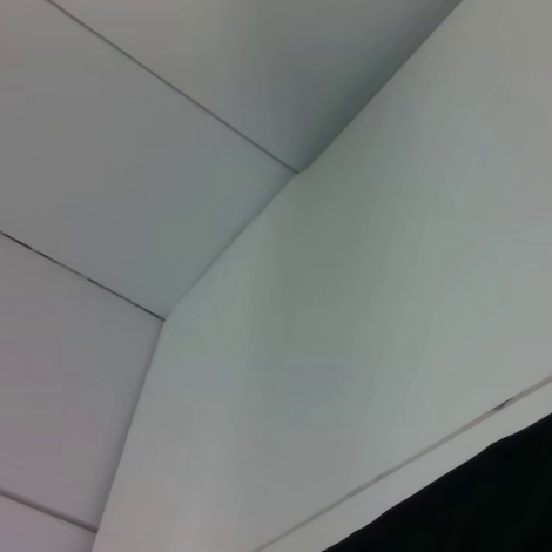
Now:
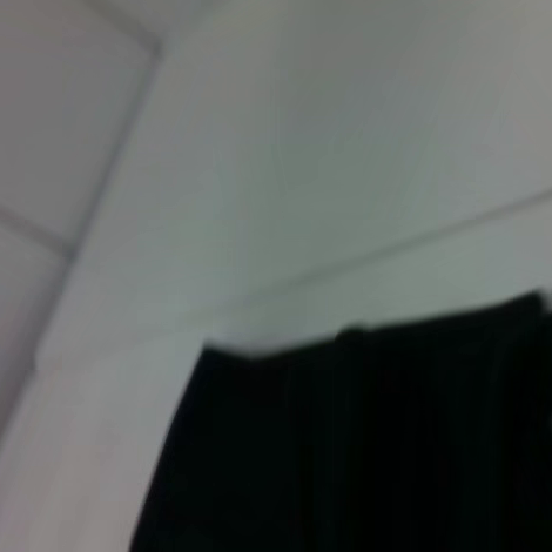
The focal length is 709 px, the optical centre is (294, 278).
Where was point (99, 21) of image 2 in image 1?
[107, 307]
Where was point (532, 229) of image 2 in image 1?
[463, 455]
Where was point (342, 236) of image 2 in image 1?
[319, 478]
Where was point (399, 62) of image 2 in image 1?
[351, 316]
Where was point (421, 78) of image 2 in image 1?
[368, 328]
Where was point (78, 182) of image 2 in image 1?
[93, 454]
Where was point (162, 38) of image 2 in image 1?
[163, 311]
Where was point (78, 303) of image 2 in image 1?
out of view
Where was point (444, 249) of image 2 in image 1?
[400, 481]
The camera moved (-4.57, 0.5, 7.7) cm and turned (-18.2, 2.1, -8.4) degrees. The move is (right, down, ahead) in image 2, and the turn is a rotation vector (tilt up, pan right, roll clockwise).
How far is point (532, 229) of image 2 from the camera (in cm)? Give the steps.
Same point in image 1: (463, 455)
Lens distortion: small
With the camera's turn undone = (463, 455) rotated by (18.2, -2.1, 8.4) degrees = (420, 246)
Shift in x = 420 - 532 = -112 px
Pixels from centre = 420 - 294 = 126 px
Depth = (focal length * move right - pixels from centre * move ahead) / shift = (709 * (-4.57) - 126 * 7.7) / (-112) = (-3240.13 - 970.2) / (-112) = -4210.33 / (-112) = 37.6 cm
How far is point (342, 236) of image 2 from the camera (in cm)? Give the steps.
Same point in image 1: (319, 478)
Lens distortion: small
With the camera's turn undone = (319, 478) rotated by (18.2, -2.1, 8.4) degrees = (280, 248)
Shift in x = 280 - 342 = -62 px
Pixels from centre = 280 - 294 = -14 px
Depth = (focal length * move right - pixels from centre * move ahead) / shift = (709 * (-4.57) - (-14) * 7.7) / (-62) = (-3240.13 - (-107.8)) / (-62) = -3132.33 / (-62) = 50.5 cm
